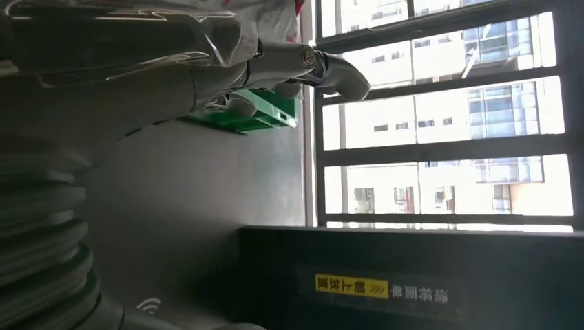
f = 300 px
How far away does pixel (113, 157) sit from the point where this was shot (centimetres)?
I'd estimate 25.4 cm.
